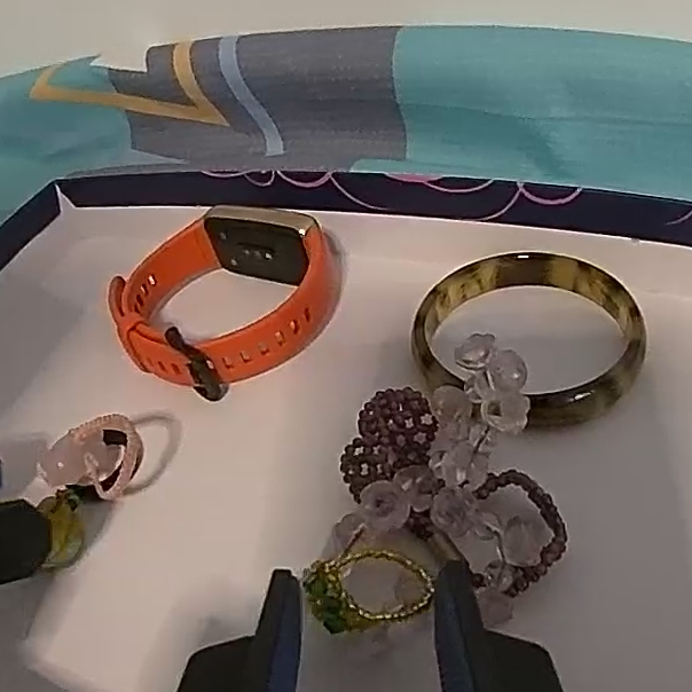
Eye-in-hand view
(1) Is the orange watch's width under 0.04 meters? Reply YES or NO.
Solution: NO
